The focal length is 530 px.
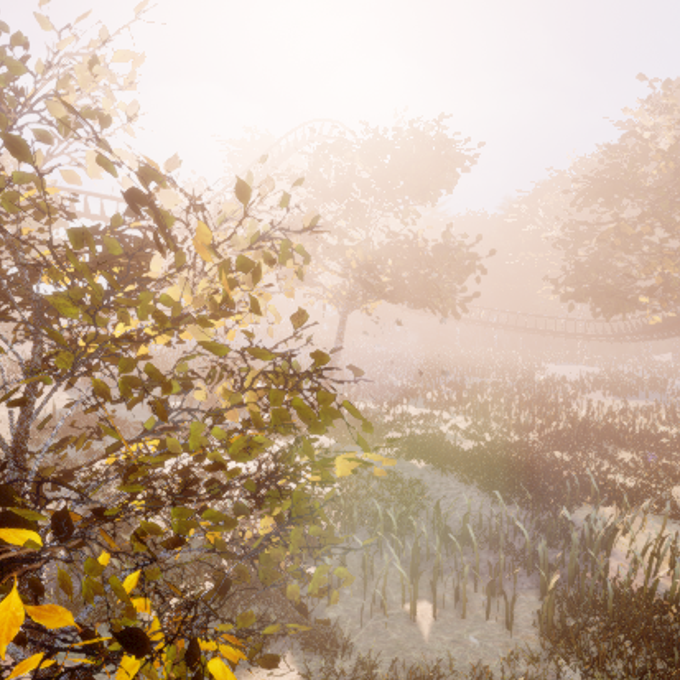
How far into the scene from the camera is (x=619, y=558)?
517 inches

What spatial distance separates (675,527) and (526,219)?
5863 cm

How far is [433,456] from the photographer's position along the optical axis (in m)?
21.0

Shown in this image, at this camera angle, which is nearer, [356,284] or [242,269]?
[242,269]

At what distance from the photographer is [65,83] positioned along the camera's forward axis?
4.03 m

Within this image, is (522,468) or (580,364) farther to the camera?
(580,364)

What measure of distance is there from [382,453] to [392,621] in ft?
39.0

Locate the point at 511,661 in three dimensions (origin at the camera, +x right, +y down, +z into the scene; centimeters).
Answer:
(262, 480, 834)

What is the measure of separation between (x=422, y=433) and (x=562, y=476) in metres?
6.96

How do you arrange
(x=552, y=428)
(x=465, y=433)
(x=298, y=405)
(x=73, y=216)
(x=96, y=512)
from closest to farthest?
(x=96, y=512) < (x=298, y=405) < (x=73, y=216) < (x=465, y=433) < (x=552, y=428)

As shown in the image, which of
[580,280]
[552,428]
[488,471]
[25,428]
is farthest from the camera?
[580,280]

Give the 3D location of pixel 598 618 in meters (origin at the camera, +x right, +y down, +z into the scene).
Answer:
(4.69, 4.95, 9.80)

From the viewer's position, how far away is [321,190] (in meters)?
25.4

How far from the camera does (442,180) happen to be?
25.6 m

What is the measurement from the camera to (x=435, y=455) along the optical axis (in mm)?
20559

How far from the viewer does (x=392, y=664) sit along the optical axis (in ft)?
26.1

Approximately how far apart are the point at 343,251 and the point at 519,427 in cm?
1318

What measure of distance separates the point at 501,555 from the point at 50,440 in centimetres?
893

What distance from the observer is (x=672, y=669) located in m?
8.45

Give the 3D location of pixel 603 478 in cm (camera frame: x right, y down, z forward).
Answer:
(1011, 517, 2022)

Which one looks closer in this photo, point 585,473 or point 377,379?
point 585,473

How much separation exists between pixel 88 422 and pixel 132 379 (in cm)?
2085

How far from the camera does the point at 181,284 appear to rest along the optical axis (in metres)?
4.20
